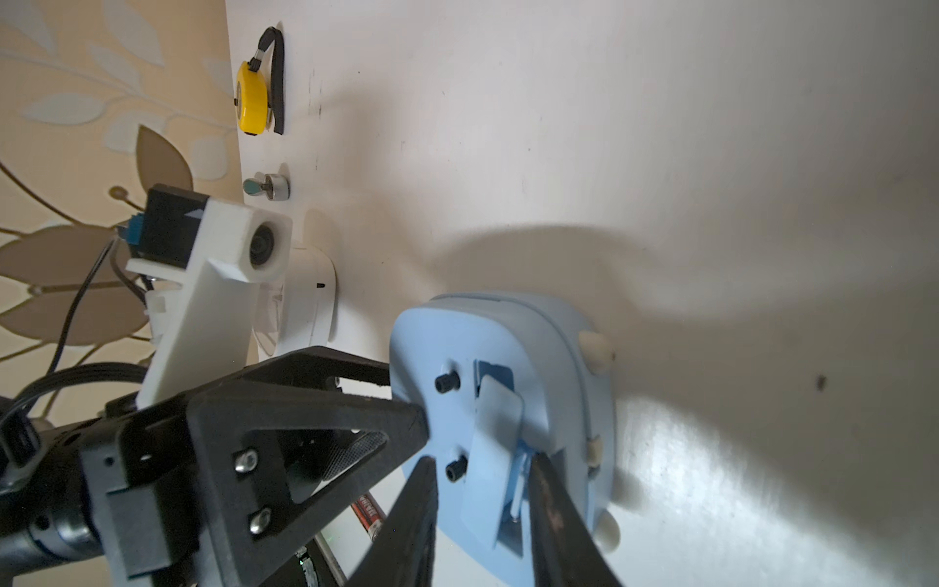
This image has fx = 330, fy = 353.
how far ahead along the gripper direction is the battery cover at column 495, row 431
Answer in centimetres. 1.0 centimetres
